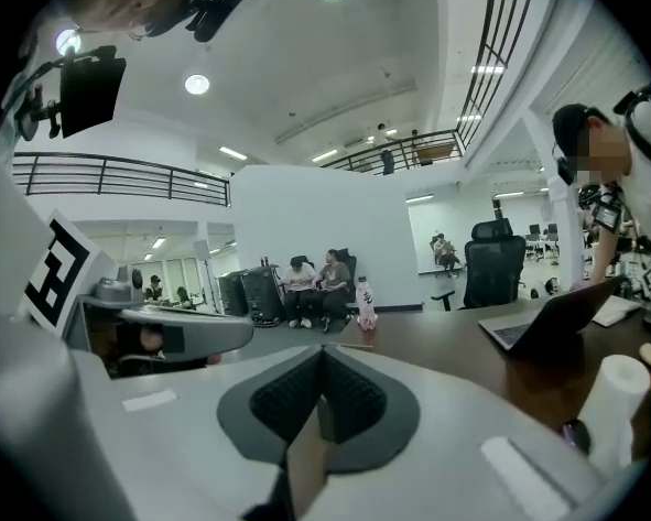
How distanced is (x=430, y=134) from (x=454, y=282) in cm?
358.9

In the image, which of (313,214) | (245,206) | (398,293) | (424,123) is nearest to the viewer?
(398,293)

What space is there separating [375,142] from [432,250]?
3.361m

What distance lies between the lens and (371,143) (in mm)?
5767

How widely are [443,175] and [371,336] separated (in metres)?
4.202

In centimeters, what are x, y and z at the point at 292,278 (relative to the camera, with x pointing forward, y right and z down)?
(266.5, -53.8, 28.5)

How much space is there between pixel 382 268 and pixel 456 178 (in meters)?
2.898

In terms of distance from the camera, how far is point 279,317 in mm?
2797

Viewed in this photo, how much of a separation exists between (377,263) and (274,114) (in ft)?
18.810

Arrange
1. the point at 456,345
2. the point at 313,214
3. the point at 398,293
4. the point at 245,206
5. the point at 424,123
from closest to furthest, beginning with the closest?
the point at 456,345 → the point at 398,293 → the point at 313,214 → the point at 245,206 → the point at 424,123

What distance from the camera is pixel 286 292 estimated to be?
2.670 meters

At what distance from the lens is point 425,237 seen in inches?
168.77

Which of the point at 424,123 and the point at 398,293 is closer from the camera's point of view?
the point at 398,293

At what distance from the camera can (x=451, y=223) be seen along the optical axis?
3.957 m

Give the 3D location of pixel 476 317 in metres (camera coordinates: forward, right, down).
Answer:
(0.473, 0.565, 0.213)

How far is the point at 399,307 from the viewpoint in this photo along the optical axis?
2470 millimetres

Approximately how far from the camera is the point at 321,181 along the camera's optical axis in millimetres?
2773

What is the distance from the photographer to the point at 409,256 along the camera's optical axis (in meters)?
2.359

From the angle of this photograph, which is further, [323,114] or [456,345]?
[323,114]

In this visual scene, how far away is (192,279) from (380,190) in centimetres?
889.6

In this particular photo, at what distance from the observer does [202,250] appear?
272.4cm

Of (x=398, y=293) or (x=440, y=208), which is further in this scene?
(x=440, y=208)

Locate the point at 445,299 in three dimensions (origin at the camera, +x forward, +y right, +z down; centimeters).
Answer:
(112.4, 94.9, 30.2)
